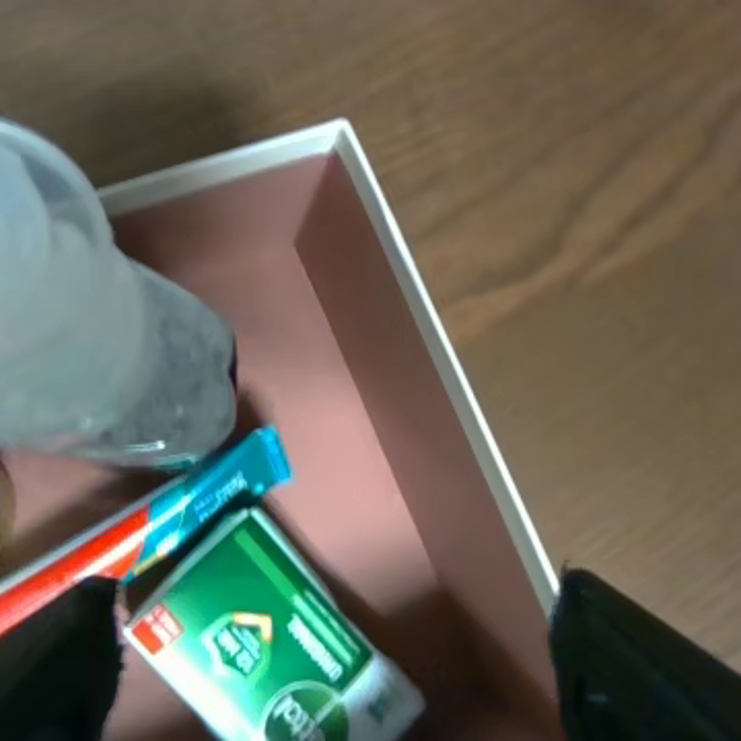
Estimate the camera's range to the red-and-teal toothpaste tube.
210 mm
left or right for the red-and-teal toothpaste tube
Left
